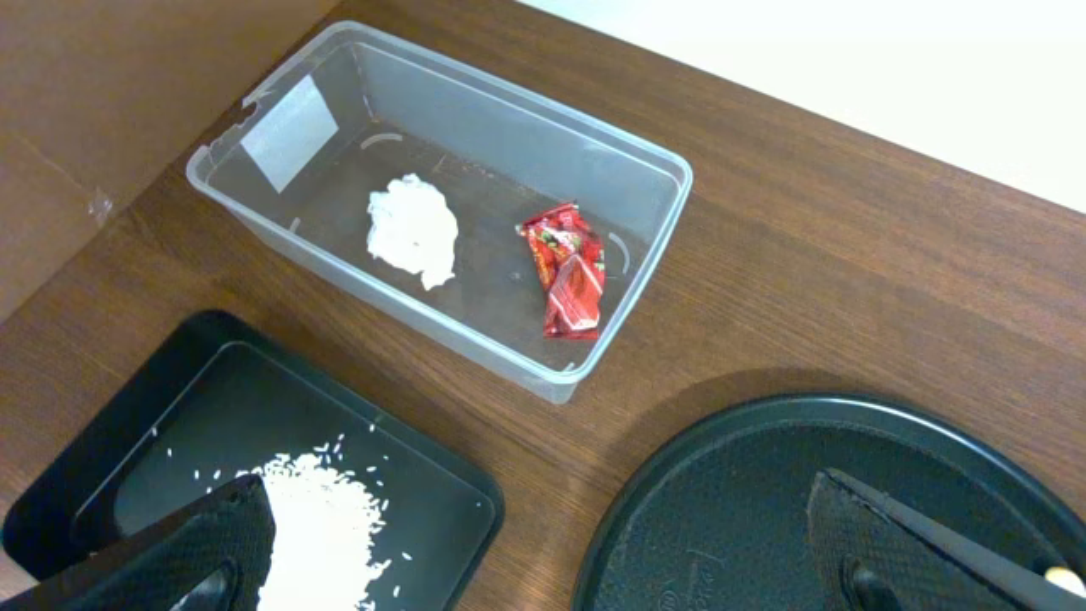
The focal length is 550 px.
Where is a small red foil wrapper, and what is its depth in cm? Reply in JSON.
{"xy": [564, 240], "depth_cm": 42.8}
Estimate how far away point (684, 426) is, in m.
0.401
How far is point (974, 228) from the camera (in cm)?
47.4
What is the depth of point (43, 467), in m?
0.385
